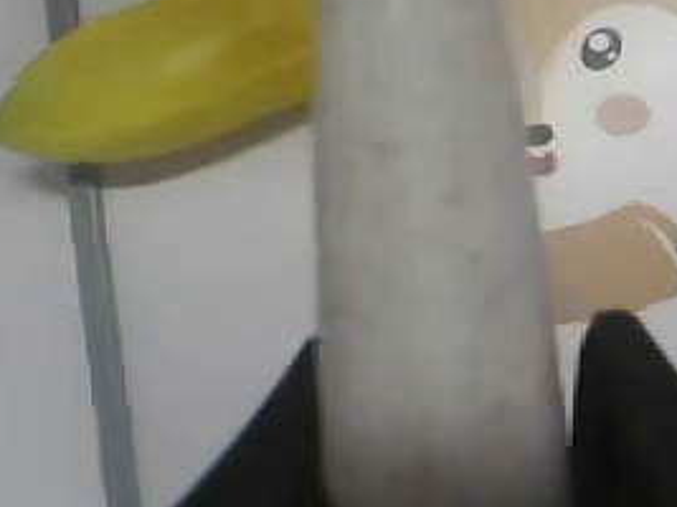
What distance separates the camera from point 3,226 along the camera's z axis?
315 mm

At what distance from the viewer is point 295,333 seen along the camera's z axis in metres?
0.298

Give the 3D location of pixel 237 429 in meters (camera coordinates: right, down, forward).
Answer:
(-0.023, 0.041, 0.299)

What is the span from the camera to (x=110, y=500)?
0.305m

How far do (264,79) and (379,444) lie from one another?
0.194 metres

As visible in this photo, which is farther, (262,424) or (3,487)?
(3,487)

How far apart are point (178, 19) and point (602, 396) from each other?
19.7cm

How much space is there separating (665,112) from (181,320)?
125mm

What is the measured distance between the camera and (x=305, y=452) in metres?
0.094

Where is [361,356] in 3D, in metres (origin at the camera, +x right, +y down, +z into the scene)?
(0.002, 0.007, 0.089)

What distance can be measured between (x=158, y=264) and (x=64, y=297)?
2.5 centimetres

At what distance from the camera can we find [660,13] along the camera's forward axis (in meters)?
0.291

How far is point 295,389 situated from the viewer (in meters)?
0.104

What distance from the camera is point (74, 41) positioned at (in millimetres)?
281

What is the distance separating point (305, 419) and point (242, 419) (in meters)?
0.203

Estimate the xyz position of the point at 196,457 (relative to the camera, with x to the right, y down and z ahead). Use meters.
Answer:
(-0.032, 0.047, 0.300)

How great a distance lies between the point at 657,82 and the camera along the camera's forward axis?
0.290 meters

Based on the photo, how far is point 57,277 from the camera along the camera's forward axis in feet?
1.024

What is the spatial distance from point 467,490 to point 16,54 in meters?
0.256
